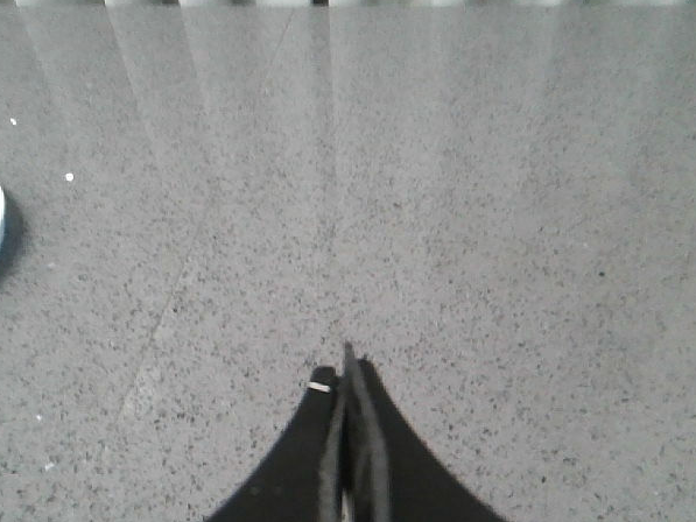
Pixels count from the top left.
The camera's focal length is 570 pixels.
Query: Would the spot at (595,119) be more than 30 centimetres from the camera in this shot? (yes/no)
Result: Yes
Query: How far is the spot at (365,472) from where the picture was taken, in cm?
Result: 7.7 centimetres
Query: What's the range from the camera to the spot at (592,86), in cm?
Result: 48.7 centimetres
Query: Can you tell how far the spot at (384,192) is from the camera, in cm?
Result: 38.3 centimetres
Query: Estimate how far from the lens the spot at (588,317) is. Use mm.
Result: 299 millimetres
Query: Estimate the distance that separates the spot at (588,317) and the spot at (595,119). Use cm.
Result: 21.4 centimetres
